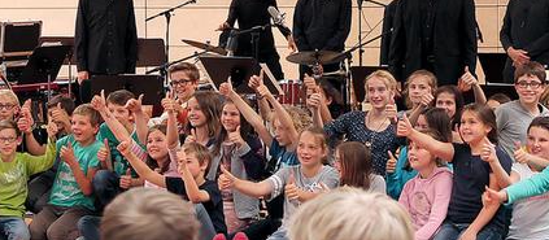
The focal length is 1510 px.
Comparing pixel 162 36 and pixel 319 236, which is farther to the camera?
pixel 162 36

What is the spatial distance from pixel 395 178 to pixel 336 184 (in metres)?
0.45

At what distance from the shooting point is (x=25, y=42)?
46.0ft

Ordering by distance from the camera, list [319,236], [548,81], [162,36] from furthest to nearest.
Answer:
[162,36] → [548,81] → [319,236]

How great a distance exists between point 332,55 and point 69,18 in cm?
506

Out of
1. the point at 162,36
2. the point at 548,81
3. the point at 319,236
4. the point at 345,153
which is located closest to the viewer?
the point at 319,236

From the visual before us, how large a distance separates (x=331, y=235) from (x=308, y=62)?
30.0 feet

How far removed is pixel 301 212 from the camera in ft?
9.49

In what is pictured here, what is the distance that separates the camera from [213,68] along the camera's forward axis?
1179cm

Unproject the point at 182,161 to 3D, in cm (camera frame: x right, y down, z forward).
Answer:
(-53, 24, 883)

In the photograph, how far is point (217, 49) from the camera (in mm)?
12467

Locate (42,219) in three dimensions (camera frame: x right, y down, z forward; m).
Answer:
(-1.53, 0.66, 10.06)

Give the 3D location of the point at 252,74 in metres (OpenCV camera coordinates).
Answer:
(-0.17, -0.35, 11.59)

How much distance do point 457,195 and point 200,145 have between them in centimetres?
165

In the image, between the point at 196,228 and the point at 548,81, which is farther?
the point at 548,81

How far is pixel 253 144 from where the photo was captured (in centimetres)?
935

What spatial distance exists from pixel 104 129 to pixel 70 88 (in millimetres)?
3548

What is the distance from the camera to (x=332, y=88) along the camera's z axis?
1079cm

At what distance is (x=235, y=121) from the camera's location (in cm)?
926

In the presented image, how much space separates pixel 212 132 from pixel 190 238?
641 centimetres

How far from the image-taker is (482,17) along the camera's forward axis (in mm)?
14580

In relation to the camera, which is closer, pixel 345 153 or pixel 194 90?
pixel 345 153

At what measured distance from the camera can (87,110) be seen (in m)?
10.0
